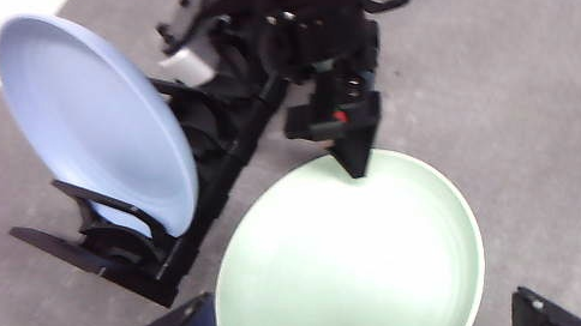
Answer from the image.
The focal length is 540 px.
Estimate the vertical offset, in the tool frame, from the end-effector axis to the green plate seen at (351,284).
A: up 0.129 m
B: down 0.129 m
B
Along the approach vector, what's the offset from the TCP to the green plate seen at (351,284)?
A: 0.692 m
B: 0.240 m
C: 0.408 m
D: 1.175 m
B
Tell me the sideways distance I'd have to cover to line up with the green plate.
left 0.010 m
